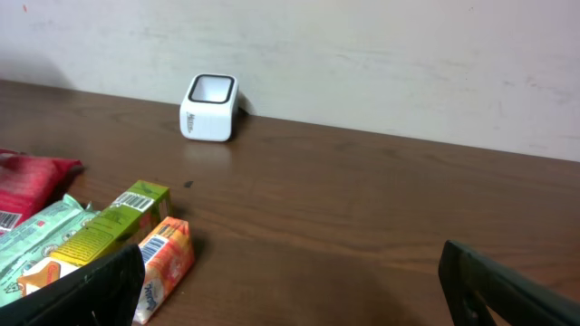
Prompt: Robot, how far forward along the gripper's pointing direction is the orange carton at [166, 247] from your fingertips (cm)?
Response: About 12 centimetres, forward only.

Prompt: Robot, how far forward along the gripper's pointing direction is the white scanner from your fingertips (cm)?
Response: About 40 centimetres, forward only.

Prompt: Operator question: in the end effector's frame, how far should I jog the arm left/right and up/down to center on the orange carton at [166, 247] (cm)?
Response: Aligning the claw with the orange carton at [166, 247] in the end effector's frame takes 10 centimetres left and 9 centimetres down.

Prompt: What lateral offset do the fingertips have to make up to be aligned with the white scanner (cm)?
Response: 13 centimetres left to line up with the white scanner.

